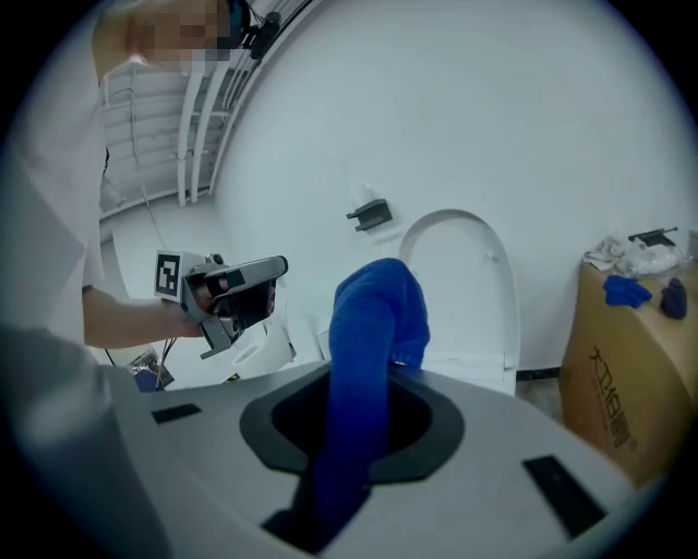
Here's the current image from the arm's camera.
[request] Kindly provide the distance between the point at (317, 254) and the cloth seen at (375, 317). (Unit: centimetres) Round it. Just the number.
[reply] 102
[request] For this image, determine the depth of the point at (254, 197). (Unit: centimetres) Round it. Just the number.
[reply] 125
[request] Find which of the cloth seen at (375, 317) and the point at (317, 254) lies farther from the camera.
[reply] point at (317, 254)
[request] Along the viewing direction, how far away is the point at (465, 190) (centimetres)? Round it. Just the number.
[reply] 48
[request] Could you estimate how far the point at (253, 281) is from the camera (centimetres)? Round it. Just the number.
[reply] 19
[request] How far is it from the point at (299, 316) over to the point at (465, 190) (centimetres)? Round it. Just the number.
[reply] 94
[request] So how far away from us is the point at (376, 383) in this picture (centimetres)? Round it. Just the number.
[reply] 8
[request] From this vantage point, how far off is the point at (299, 316) (centimetres)? Round it. Just the number.
[reply] 86
